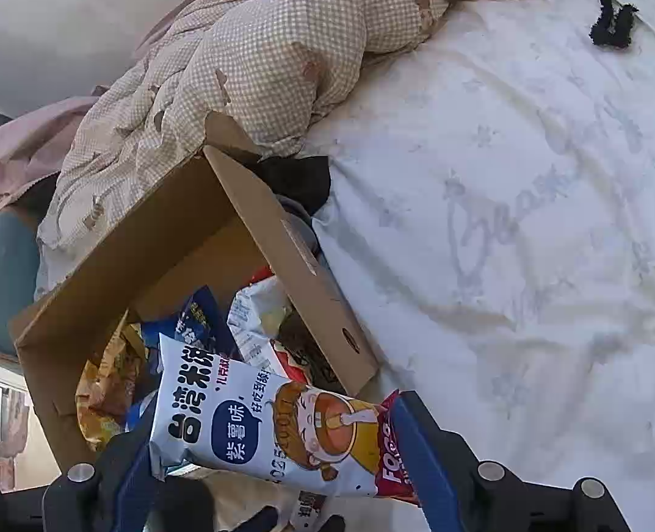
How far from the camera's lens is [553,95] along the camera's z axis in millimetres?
272

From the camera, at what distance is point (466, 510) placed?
61mm

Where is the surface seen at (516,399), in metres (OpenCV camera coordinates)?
(0.117, 0.077, 0.198)

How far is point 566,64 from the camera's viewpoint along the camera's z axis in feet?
0.942

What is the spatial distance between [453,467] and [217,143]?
0.241 meters

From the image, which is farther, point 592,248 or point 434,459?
point 592,248

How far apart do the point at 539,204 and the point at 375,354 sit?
165mm

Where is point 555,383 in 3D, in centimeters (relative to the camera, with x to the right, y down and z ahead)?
(13.8, 6.5, 18.6)

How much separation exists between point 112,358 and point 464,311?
27.9cm

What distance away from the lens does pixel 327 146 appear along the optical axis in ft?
1.338

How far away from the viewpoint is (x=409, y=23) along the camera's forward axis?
38.3cm

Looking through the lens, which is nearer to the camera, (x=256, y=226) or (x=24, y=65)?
(x=256, y=226)

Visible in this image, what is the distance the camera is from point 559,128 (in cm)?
25.1

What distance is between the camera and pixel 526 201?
248mm

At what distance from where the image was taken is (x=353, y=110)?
0.419 m

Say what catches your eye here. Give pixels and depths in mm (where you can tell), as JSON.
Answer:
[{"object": "little bar", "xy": [301, 512], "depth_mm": 223}, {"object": "box", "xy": [301, 260]}, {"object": "checked beige duvet", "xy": [289, 17], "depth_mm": 343}]

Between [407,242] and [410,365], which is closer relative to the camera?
[410,365]
